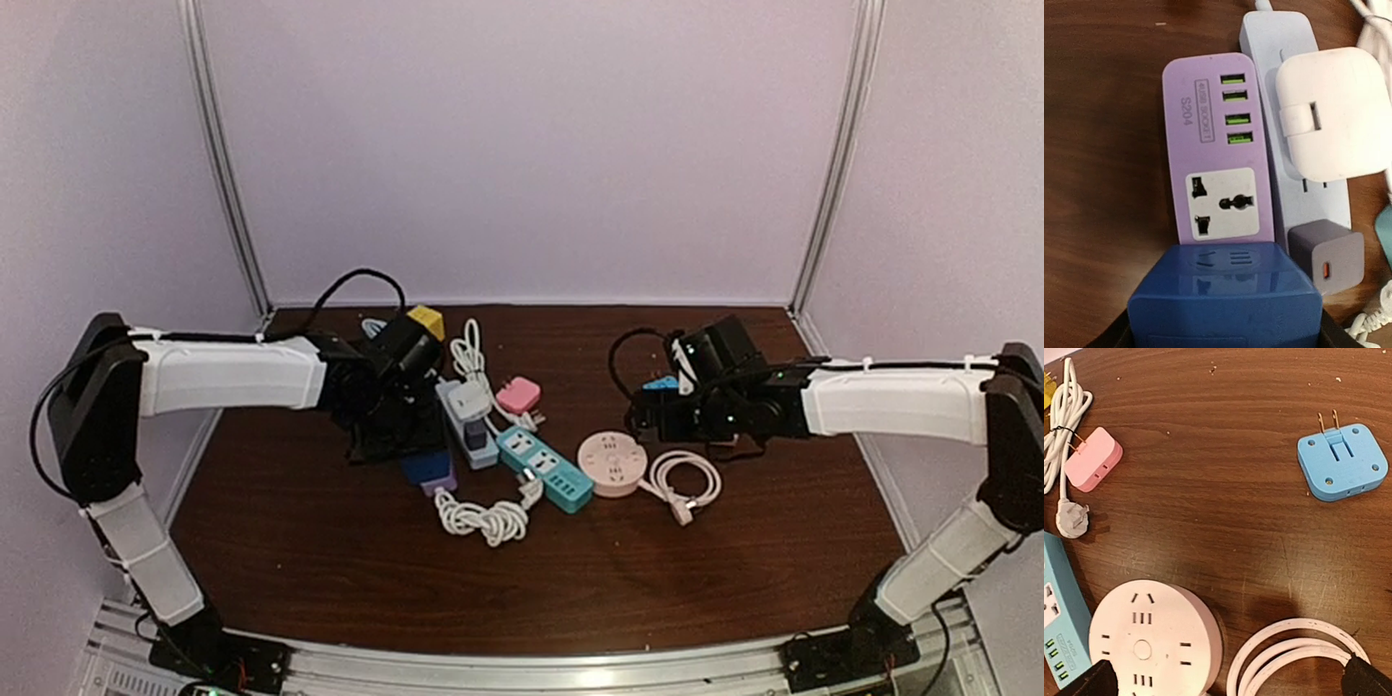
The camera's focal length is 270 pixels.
Question: Side offset from my fingertips to the teal strip at pixel <1047, 599>?
[A] 16.4 centimetres to the left
[B] 16.4 centimetres to the right
Answer: A

Question: Forward gap along the tool axis between gripper tips and the teal strip at pixel <1047, 599>?
[A] 4.8 centimetres
[B] 9.9 centimetres
Answer: B

